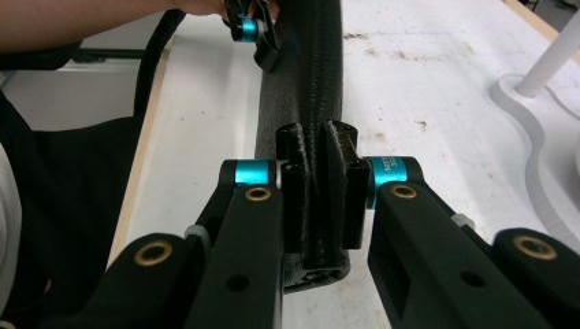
Prompt: Which would the camera see as farther away: the case at pixel 308,62 or the surface at 52,95?
Response: the surface at 52,95

Prompt: Range to the surface at 542,65 in m?
Response: 0.286 m

Prompt: If I'm looking through this camera, how far away is the surface at 391,228 in m?
Response: 0.070 m

Prompt: Measure the surface at 174,215 to the case at pixel 308,62, straight line. I need it in m.
Response: 0.146 m

Prompt: Which would the camera see as farther away: the surface at 393,103 or the surface at 305,63?
Response: the surface at 393,103

Prompt: Under 0.51 m from the camera, the surface at 174,215?
Response: yes

Prompt: depth of the surface at 543,184
I need it in m.
Response: 0.236 m

Prompt: Estimate the distance that separates the surface at 542,65 and the surface at 393,103. I need it in m.
Response: 0.143 m

